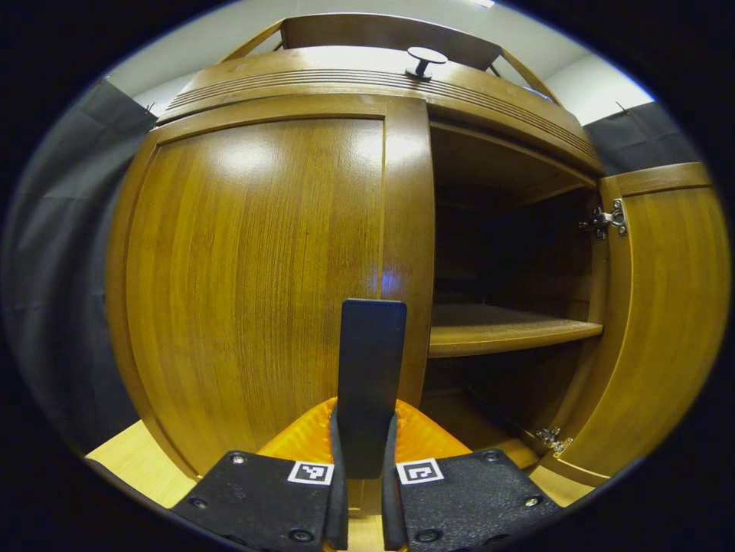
The spot at column 496, row 191 to the spot at column 246, row 257, how far? Answer in mm.

I get 403 mm.

The spot at column 325, row 275 to the spot at column 260, row 248, how far? Answer in mm.

I get 48 mm.

The spot at column 168, row 349 to the spot at column 249, row 241, how far? Answer in mm.

I get 125 mm.

Is the spot at column 325, row 275 more in the foreground than the spot at column 496, row 191? Write 1 for yes and 0 for no.

1

So how far away from us is the spot at column 260, row 248 in this picture? Answer in mm.

About 150 mm from the camera.

Is the spot at column 246, row 257 more than 300 mm from where the picture was taken? Write 1 for yes and 0 for no.

0

